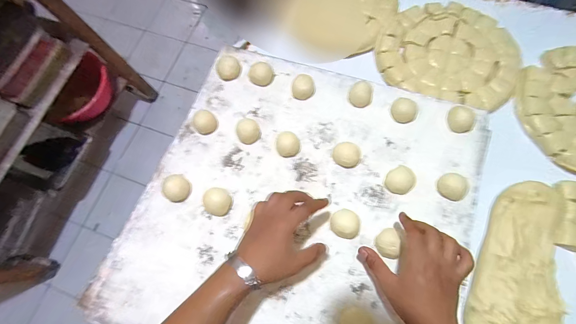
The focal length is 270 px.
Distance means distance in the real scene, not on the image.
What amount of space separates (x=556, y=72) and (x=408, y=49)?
335mm

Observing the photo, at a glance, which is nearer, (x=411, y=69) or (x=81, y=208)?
(x=411, y=69)

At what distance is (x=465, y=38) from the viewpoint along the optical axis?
2.156ft

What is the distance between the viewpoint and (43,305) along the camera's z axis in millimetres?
1381

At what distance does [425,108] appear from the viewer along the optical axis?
54.2cm

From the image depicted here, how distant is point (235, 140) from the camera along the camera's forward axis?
1.763 feet

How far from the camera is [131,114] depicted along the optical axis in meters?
1.642

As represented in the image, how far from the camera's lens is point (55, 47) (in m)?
1.108

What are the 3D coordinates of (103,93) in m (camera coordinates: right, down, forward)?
(-0.895, -0.332, 1.311)

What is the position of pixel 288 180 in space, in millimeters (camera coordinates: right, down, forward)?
(0, 35, 509)

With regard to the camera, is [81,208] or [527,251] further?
[81,208]

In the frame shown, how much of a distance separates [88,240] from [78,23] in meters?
1.063

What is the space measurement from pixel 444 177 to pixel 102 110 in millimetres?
1549

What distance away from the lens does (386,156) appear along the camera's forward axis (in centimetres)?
51.9

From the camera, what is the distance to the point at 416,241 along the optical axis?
0.364 metres

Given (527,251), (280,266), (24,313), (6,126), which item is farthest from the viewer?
(24,313)

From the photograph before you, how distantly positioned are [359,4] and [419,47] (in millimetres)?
189

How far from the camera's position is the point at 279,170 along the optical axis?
514mm

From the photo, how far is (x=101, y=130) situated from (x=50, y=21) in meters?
0.612

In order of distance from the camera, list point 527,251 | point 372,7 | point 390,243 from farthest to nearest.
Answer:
point 372,7 → point 527,251 → point 390,243

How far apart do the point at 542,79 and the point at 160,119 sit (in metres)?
1.806

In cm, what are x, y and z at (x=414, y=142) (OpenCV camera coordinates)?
(24.4, -3.7, 52.4)

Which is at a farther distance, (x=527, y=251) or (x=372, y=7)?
(x=372, y=7)
